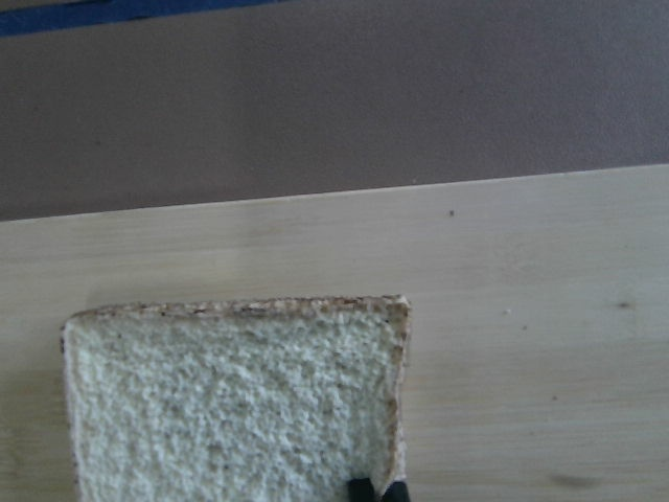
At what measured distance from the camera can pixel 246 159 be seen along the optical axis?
0.585 feet

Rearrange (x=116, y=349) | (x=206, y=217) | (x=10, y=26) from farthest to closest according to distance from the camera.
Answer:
(x=10, y=26), (x=206, y=217), (x=116, y=349)

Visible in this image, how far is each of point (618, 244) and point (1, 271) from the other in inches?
8.27

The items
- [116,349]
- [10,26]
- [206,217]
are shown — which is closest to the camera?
[116,349]

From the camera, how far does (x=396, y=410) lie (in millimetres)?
137

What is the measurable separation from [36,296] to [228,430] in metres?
0.089

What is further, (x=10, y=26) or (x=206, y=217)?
(x=10, y=26)

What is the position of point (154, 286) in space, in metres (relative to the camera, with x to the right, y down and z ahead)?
(-0.063, 0.013, 0.167)

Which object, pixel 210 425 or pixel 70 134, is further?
pixel 70 134

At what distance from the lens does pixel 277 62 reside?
178mm

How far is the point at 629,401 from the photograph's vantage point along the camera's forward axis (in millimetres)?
153

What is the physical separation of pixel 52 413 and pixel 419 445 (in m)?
0.127

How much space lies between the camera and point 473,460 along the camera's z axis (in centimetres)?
15.7

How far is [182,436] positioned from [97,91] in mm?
131

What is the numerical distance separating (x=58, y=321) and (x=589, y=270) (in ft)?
0.590

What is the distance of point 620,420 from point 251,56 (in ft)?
0.580

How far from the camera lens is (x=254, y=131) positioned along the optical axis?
0.178 meters

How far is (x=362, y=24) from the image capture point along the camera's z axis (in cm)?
17.5

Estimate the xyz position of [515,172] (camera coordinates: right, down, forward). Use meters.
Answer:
(0.063, -0.027, 0.170)

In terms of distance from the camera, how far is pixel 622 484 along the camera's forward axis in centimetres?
15.3

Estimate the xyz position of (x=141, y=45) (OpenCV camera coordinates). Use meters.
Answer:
(-0.073, -0.077, 0.182)

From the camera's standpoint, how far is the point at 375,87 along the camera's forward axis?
175 millimetres

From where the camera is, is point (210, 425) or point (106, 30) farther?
point (106, 30)
